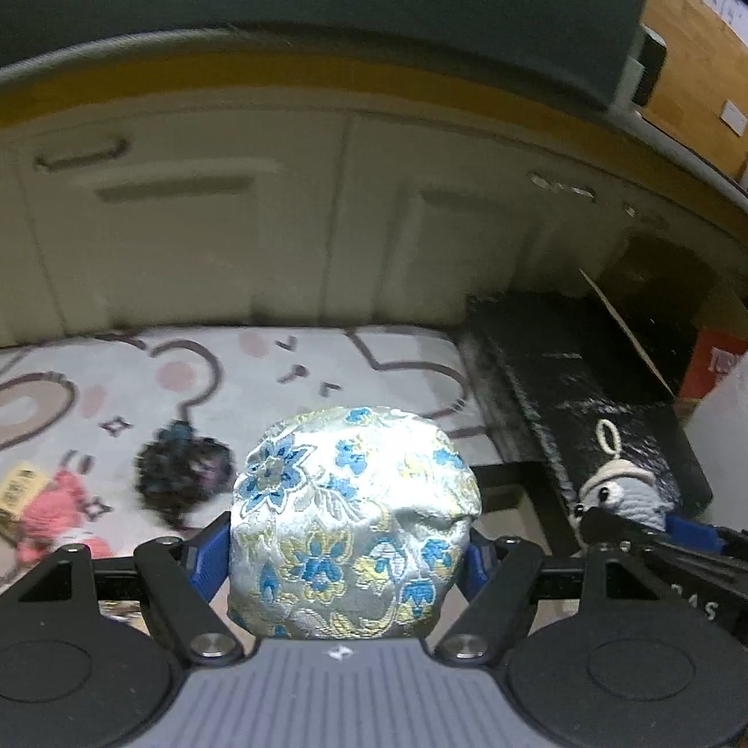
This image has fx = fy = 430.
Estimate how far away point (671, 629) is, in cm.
5.2
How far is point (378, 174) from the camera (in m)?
0.40
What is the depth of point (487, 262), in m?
0.52
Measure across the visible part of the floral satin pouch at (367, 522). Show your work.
True size ~ 6.9 cm
Opposite edges: (231, 522), (471, 522)
Size in the image = 471 - 231 = 240 px
